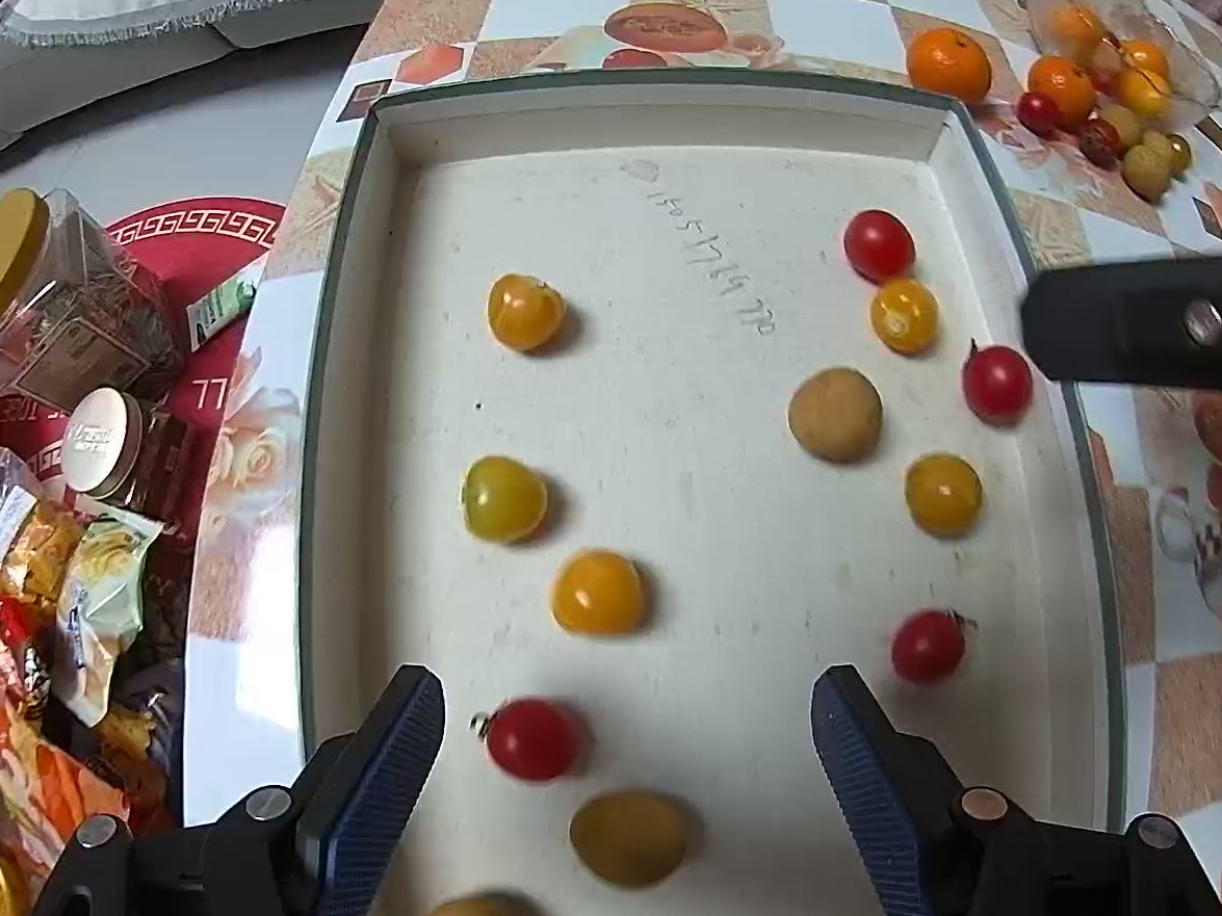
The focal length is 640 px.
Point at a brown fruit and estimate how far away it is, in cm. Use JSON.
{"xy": [837, 403], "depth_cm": 15.7}
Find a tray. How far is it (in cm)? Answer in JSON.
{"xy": [785, 564], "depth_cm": 16.9}
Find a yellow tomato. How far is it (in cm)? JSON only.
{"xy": [901, 310], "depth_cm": 17.1}
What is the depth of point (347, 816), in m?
0.071
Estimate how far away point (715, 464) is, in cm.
17.5
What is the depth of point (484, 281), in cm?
18.9
